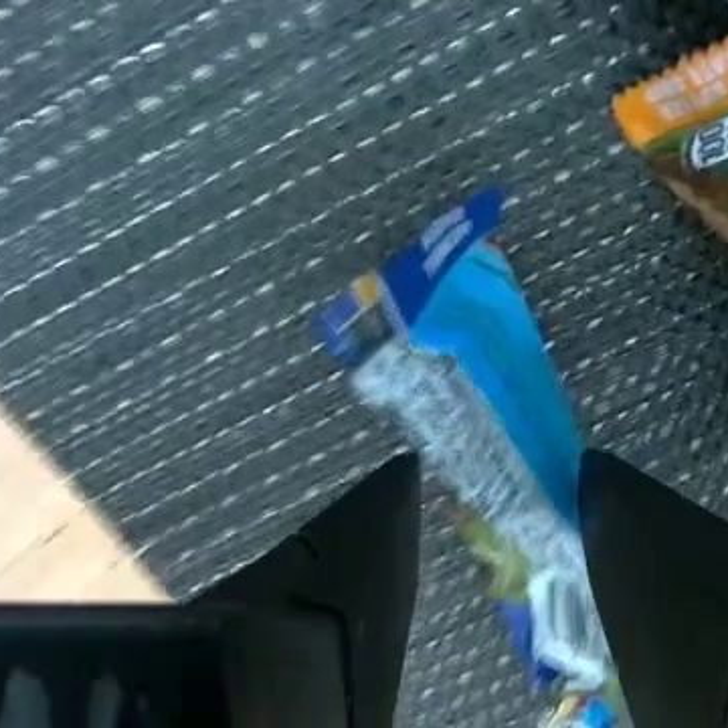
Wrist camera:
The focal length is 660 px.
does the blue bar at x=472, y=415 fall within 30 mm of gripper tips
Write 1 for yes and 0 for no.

1

